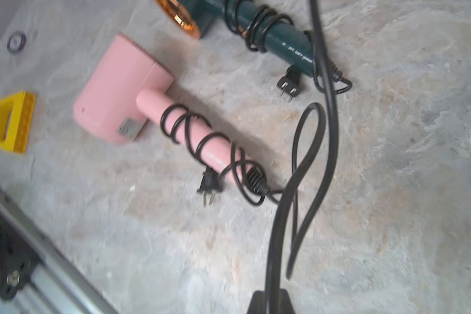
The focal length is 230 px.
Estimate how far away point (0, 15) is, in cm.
47.3
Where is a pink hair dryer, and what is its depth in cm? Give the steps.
Pixel: (122, 98)
Edge pixels: (93, 73), (260, 203)
Apparent size = √((260 − 93)² + (203 − 73)²) = 212 px
Physical size ≈ 24.7 cm
Depth = focal length × physical size / apparent size = 230 × 24.7 / 212 = 26.8 cm
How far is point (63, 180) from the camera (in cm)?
35.3
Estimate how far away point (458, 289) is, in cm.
22.2
